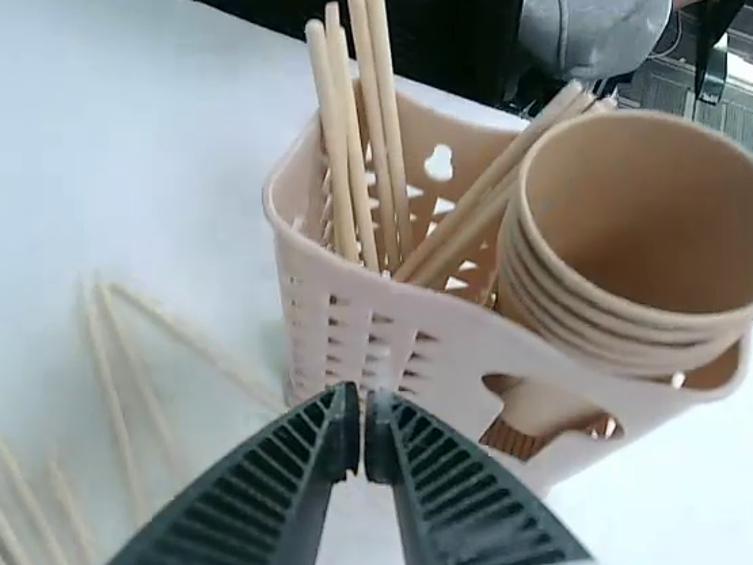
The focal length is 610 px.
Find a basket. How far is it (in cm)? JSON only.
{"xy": [373, 332], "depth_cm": 21.6}
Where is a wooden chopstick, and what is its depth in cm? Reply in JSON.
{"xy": [338, 136], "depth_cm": 21.6}
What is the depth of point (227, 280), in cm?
36.1
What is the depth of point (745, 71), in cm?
179.2
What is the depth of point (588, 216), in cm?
21.2
